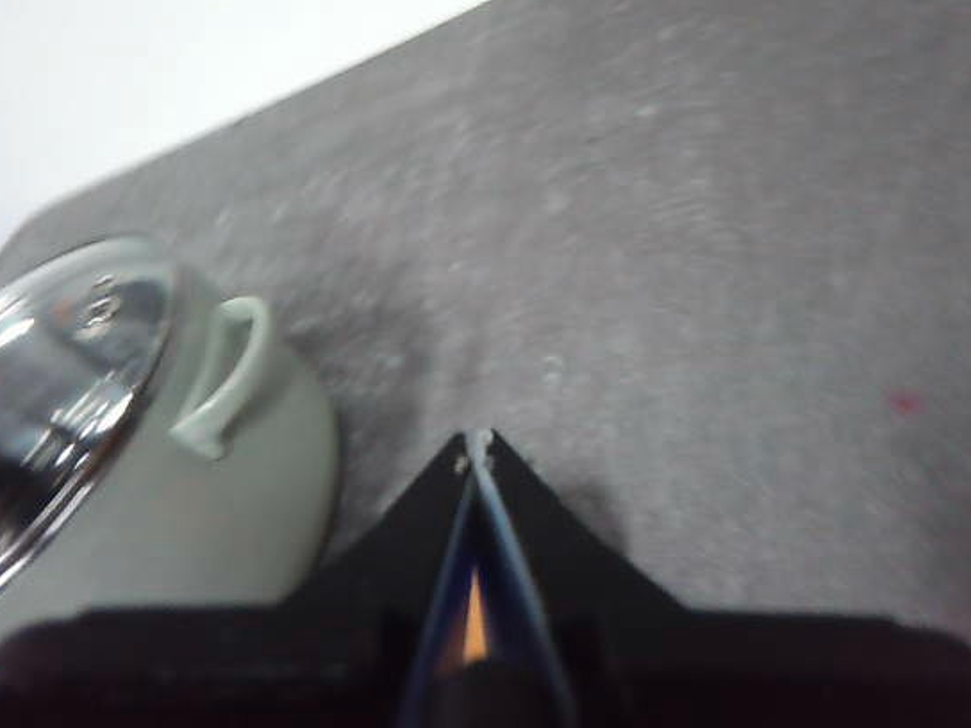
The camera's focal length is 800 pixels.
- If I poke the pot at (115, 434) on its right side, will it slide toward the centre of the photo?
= no
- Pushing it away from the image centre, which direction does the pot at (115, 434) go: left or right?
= left
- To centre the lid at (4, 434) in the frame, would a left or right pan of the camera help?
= left
